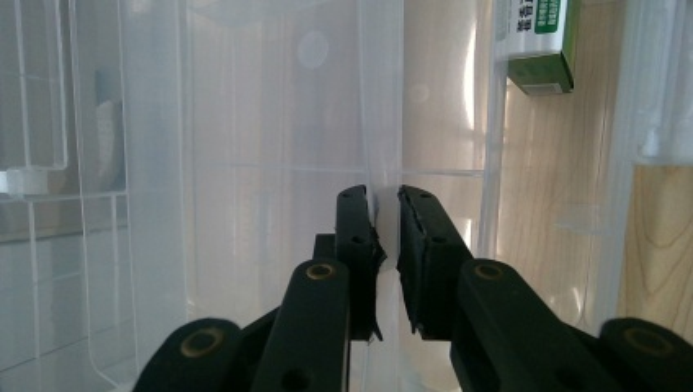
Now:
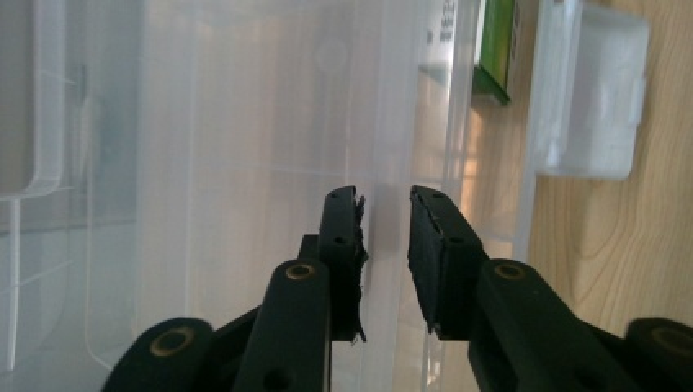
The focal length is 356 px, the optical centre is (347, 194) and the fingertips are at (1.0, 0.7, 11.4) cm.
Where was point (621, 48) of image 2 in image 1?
out of view
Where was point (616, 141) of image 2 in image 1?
out of view
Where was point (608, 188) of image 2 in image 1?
[684, 175]
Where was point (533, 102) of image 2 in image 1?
[625, 89]
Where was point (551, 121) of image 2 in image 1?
[651, 109]
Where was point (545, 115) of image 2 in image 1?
[643, 103]
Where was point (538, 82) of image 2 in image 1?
[637, 67]
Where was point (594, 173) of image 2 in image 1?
[679, 161]
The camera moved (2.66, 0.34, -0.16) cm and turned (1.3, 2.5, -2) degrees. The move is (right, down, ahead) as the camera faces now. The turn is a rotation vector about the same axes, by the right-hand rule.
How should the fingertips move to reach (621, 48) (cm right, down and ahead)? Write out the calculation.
Match in image 1: out of view, so can't triangulate
Estimated depth ≈ 14.7 cm
Right of the camera ≈ 11.5 cm
Down from the camera ≈ -6.1 cm
Offset = (right, down, depth) - fingertips = (11.5, -6.1, 14.7) - (1.0, 0.7, 11.4) = (10.5, -6.8, 3.3) cm
Between the fingers? no
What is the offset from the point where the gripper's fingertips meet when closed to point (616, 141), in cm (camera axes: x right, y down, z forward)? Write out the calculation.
Match in image 1: out of view, so can't triangulate
Estimated depth ≈ 15.6 cm
Right of the camera ≈ 12.0 cm
Down from the camera ≈ -2.4 cm
Offset = (right, down, depth) - fingertips = (12.0, -2.4, 15.6) - (1.0, 0.7, 11.4) = (11.0, -3.1, 4.2) cm
Between the fingers? no
